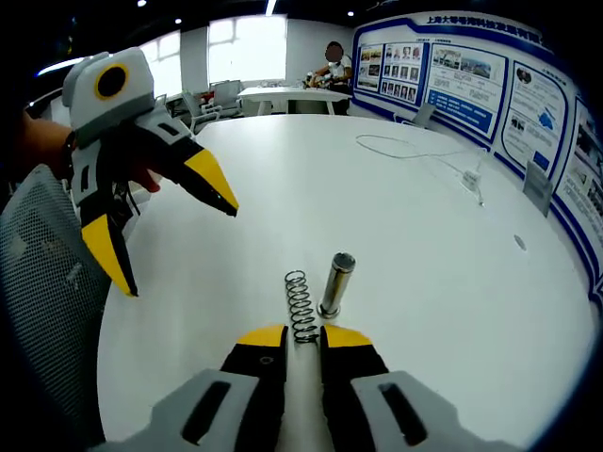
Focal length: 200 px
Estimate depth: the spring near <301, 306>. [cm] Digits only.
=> 13.5
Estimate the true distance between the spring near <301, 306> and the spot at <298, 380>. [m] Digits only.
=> 0.054
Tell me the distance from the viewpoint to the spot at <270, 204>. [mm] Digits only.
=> 220
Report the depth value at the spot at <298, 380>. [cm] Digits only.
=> 9.8
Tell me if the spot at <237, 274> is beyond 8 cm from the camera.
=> Yes
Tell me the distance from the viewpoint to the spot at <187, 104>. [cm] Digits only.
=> 157.9
